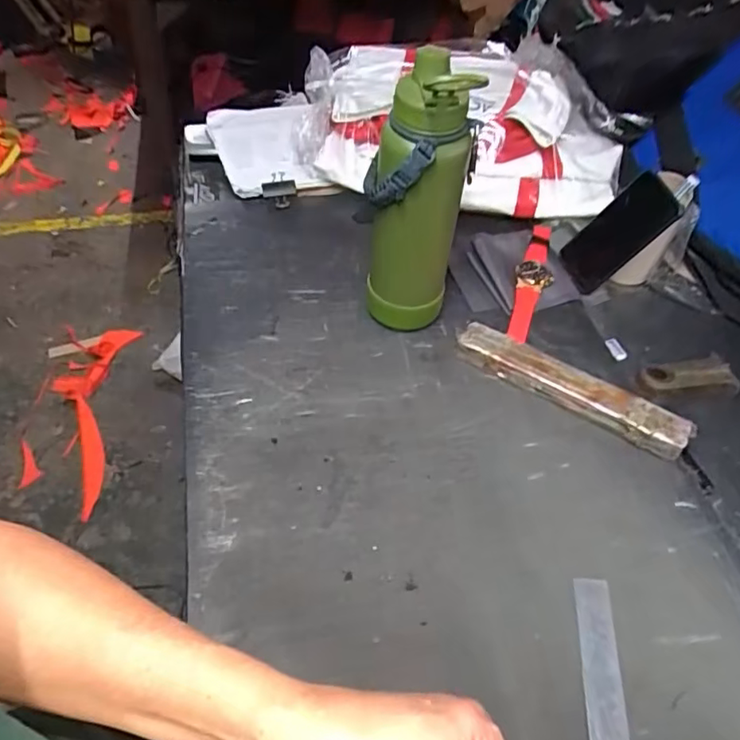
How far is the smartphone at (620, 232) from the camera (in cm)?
75.3
